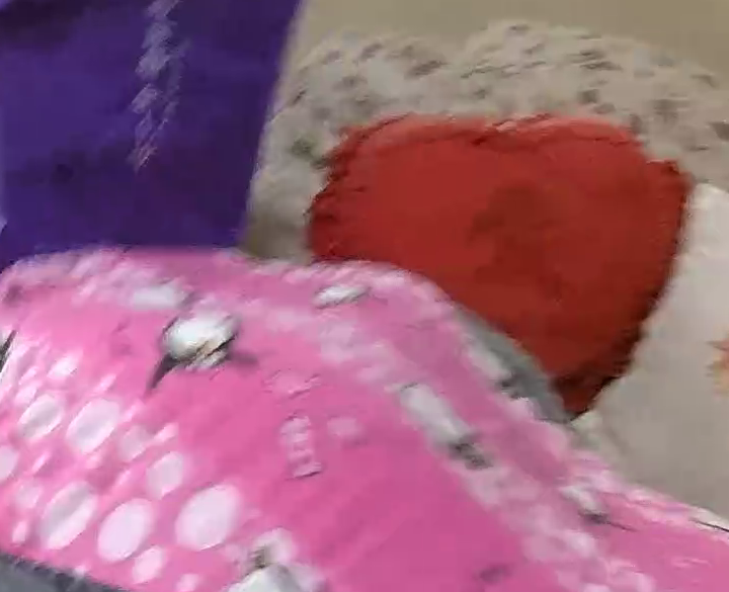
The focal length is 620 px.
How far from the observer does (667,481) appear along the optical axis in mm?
529

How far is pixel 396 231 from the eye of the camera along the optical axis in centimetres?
66.4

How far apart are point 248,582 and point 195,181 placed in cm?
38.6

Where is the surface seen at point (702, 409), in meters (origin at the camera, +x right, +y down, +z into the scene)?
(0.325, 0.081, 0.529)

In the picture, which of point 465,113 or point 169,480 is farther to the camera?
point 465,113

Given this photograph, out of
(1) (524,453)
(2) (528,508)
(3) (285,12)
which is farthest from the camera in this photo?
(3) (285,12)

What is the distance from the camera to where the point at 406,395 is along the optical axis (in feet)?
0.882

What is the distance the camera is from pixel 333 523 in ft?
0.657

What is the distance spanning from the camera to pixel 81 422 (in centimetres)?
21.2

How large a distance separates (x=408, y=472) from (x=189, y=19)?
0.391 meters

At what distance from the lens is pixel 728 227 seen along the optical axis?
1.963ft

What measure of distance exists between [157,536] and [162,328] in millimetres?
104

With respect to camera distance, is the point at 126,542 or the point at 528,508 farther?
the point at 528,508

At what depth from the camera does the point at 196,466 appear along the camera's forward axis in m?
0.203

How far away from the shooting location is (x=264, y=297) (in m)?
0.327

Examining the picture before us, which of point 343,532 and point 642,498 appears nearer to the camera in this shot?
point 343,532

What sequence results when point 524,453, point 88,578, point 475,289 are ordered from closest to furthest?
1. point 88,578
2. point 524,453
3. point 475,289

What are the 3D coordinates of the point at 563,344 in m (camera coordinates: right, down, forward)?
(0.203, 0.039, 0.616)

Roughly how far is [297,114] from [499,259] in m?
0.409

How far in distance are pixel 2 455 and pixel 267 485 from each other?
0.333ft

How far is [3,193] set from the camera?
42.4cm

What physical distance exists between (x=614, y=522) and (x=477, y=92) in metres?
0.629

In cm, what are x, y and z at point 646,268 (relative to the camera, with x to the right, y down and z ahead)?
(29.9, -4.6, 62.0)
